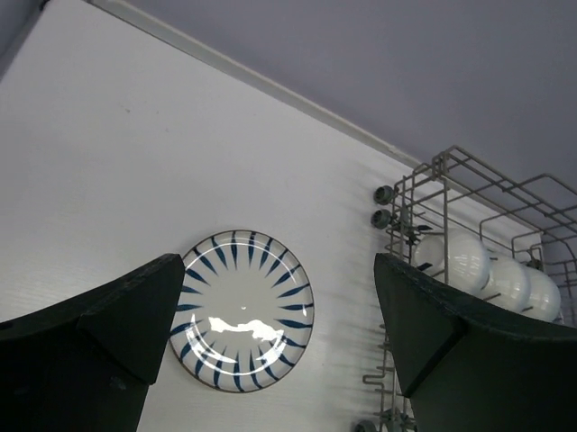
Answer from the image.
I need to center on the white plate @ 245,314. Shift left or right?
=> Left
how much further does the gripper need to advance to be level with the white plate @ 245,314
=> About 0.111 m
